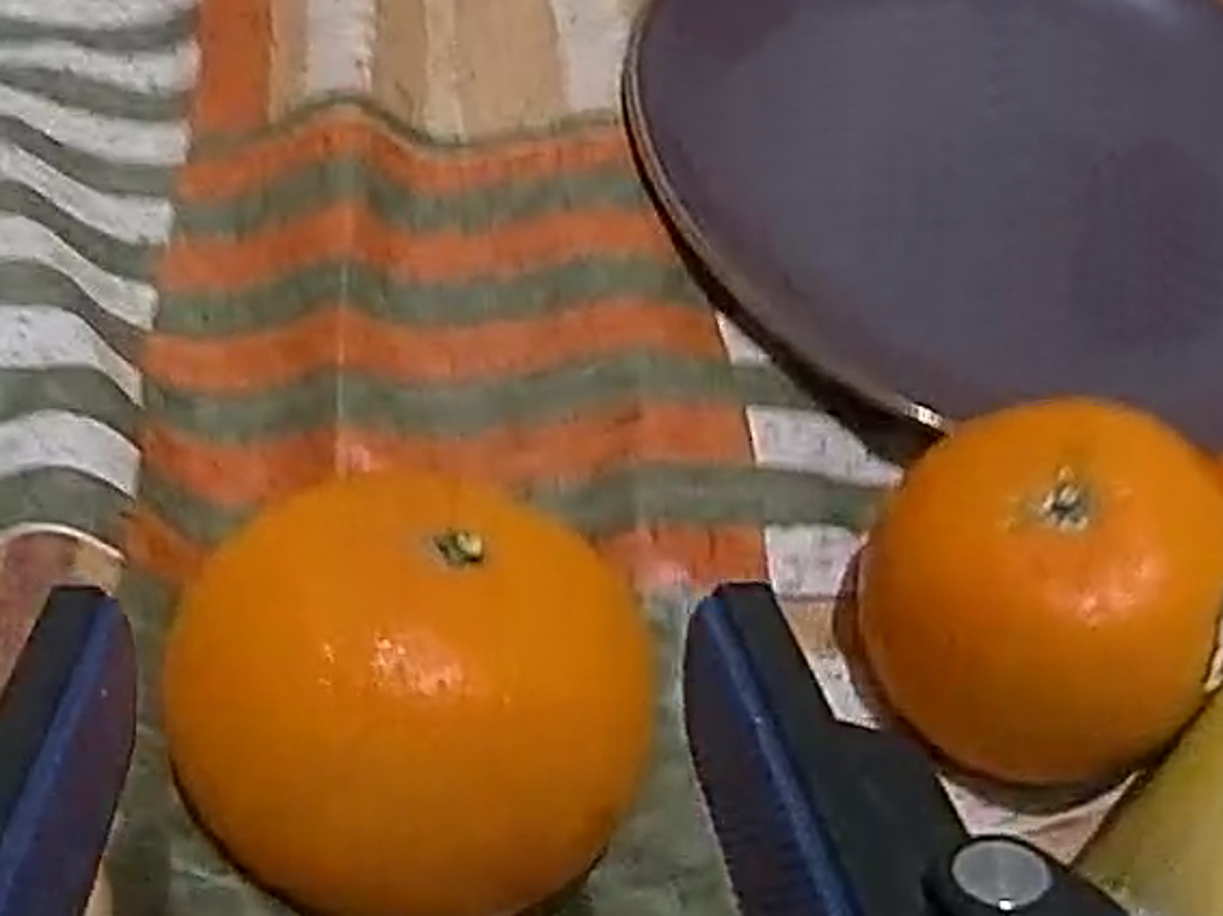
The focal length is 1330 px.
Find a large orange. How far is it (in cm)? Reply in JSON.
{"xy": [407, 675], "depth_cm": 15.7}
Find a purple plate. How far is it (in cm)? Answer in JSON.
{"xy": [971, 158], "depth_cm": 29.2}
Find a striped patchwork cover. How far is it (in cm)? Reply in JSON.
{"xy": [46, 98], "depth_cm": 29.3}
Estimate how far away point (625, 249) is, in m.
0.264
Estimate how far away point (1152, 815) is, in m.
0.158
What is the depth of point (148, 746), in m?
0.174
